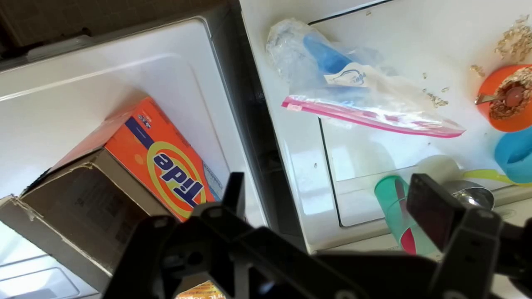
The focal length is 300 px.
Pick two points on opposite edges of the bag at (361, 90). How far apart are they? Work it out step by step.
True size: about 29.6 cm
Endpoints: (269, 55), (464, 130)
Apparent size = sqrt((464 - 269)^2 + (130 - 55)^2) = 209 px
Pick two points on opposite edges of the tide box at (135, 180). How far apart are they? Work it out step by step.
True size: about 23.0 cm
Endpoints: (65, 239), (185, 140)
Apparent size = sqrt((185 - 65)^2 + (239 - 140)^2) = 156 px
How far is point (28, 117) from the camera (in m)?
0.510
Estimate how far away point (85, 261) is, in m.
0.426
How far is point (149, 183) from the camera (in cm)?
39.0
